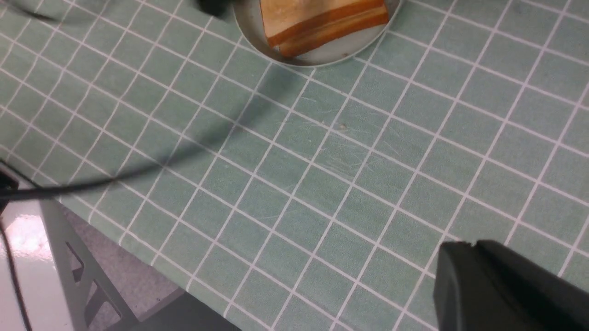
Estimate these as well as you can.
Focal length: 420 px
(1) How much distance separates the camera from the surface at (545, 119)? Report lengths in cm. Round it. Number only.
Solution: 39
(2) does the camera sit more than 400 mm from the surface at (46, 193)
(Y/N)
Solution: Y
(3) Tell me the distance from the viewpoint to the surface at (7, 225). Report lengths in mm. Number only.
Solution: 504
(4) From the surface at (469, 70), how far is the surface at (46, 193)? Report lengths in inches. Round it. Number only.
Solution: 19
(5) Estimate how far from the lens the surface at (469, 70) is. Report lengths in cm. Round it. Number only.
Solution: 41
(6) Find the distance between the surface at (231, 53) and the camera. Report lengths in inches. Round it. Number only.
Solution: 19
